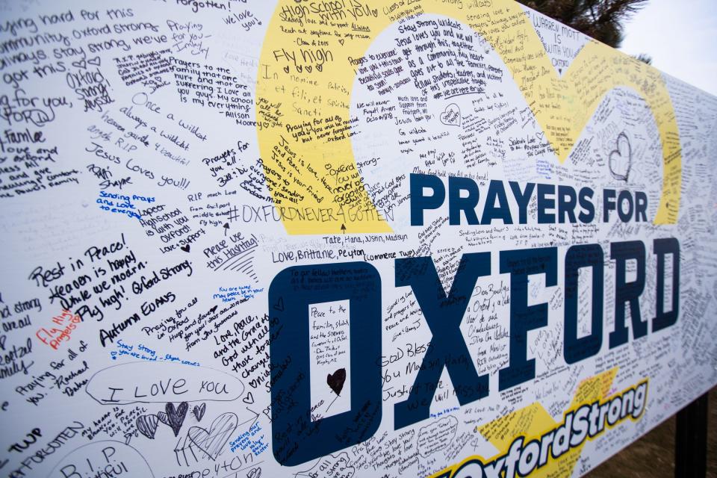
Query: From where this photo was taken, how far away is the large drawn heart @ (621, 158) (centimeters)?
Result: 144.0 centimeters.
Query: Distance of the drawn heart doodle @ (214, 434) from the lens (centimeters)?
Result: 76.0 centimeters.
Query: Depth estimate for the spot at pixel (476, 49), please. (in centimeters)
Result: 107.9 centimeters.
Query: What distance separates the spot at pixel (570, 334) from the camera (centimeters)?
Result: 128.8 centimeters.
Query: The spot at pixel (441, 380) closer than the spot at pixel (562, 49)? Yes or no?
Result: Yes.
Query: The drawn heart doodle @ (214, 434) to the spot at pixel (562, 49), how far (centimeters)?
Result: 128.9 centimeters.
